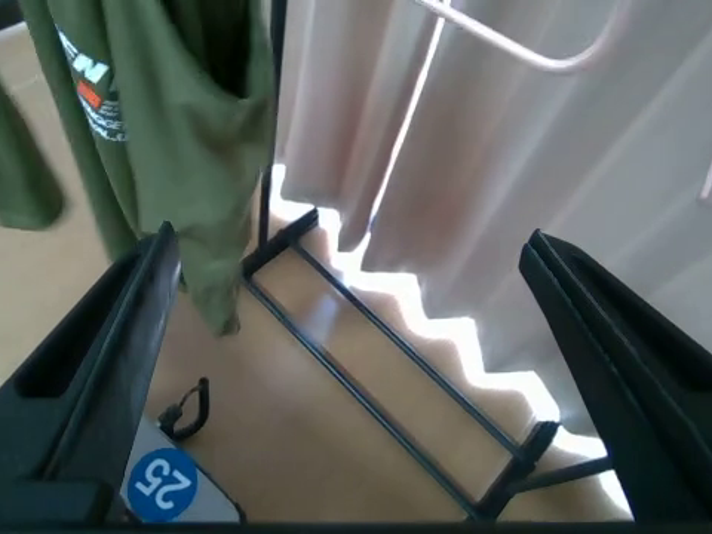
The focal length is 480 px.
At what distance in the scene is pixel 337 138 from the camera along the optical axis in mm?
1002

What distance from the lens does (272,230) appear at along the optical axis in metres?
1.180

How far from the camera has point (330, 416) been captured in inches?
39.35

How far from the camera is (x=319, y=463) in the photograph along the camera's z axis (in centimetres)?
95.8

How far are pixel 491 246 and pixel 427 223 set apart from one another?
0.141 metres

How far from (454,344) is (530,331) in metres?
0.166

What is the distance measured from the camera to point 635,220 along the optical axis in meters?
0.723

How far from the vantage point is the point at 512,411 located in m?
1.065

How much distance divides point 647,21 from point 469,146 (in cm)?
30.1

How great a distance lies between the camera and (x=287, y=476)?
0.937 metres

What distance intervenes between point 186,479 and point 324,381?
1.257 ft

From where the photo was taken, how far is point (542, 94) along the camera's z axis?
2.215ft

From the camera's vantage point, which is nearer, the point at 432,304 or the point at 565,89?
the point at 565,89

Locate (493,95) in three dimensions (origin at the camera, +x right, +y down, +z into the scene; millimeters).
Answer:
(199, -250, 720)

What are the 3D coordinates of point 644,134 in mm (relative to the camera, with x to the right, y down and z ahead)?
(362, -167, 632)

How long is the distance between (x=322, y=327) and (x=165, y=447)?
446 mm

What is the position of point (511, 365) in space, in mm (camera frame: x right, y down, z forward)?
(346, 222, 1108)

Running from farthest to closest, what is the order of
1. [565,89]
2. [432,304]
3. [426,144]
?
[432,304] → [426,144] → [565,89]

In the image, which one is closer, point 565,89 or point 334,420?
point 565,89

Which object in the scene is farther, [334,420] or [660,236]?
[334,420]

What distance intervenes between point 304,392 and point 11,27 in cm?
149.6

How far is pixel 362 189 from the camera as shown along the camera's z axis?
40.18 inches

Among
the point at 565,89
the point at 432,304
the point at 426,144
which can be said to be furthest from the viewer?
the point at 432,304
